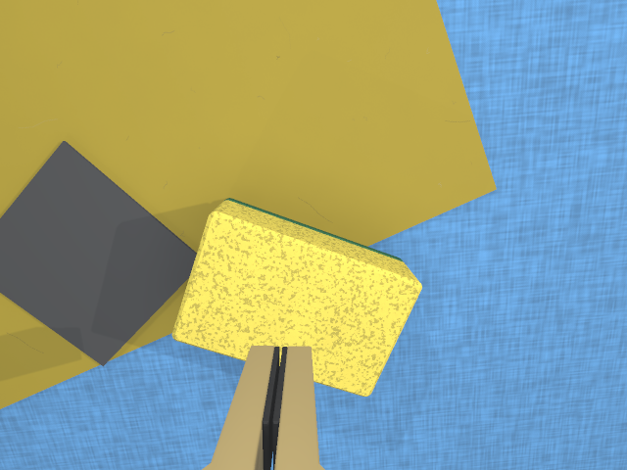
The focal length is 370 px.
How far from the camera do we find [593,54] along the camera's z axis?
19.4 cm

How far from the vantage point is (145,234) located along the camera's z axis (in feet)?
0.679

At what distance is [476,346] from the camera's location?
0.238 meters

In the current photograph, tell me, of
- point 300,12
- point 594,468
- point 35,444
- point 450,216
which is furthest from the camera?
point 594,468

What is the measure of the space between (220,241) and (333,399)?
0.141 m

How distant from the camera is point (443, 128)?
20.0 centimetres

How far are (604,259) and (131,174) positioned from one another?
0.281 meters

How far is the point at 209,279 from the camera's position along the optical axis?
0.578 feet

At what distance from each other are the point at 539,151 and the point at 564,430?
0.647 feet

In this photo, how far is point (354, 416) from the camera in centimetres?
24.9

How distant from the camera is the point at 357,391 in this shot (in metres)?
0.196

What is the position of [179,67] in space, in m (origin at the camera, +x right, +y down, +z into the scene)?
(-0.068, -0.085, 0.187)

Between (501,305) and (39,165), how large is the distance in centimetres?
27.7

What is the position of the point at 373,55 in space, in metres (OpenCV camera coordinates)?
(0.031, -0.092, 0.189)

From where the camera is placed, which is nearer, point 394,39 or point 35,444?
point 394,39

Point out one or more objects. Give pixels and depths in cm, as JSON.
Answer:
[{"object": "sponge", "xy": [295, 295], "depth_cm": 18.0}, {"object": "tile", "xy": [87, 256], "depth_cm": 20.9}]

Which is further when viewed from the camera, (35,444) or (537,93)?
(35,444)

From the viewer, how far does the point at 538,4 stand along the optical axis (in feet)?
0.612
